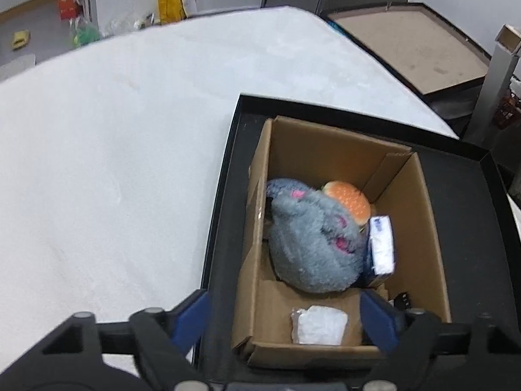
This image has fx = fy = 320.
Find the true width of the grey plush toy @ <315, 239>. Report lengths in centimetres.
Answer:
7.7 cm
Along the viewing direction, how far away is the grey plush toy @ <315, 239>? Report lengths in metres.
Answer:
0.251 m
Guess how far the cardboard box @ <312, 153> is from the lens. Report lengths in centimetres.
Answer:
30.2 cm
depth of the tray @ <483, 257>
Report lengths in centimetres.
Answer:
36.4 cm
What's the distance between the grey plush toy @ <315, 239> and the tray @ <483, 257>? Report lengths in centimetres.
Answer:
26.4 cm
